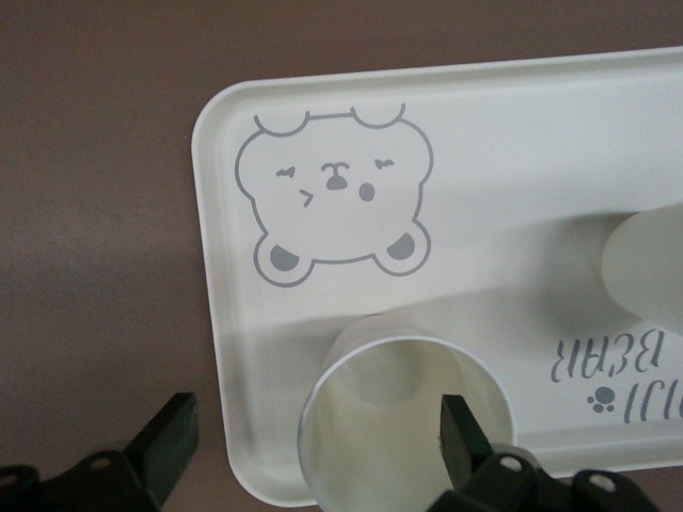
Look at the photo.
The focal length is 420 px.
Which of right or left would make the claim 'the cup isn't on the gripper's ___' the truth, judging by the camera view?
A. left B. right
A. left
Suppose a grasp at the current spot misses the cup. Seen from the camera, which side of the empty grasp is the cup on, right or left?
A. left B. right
B. right
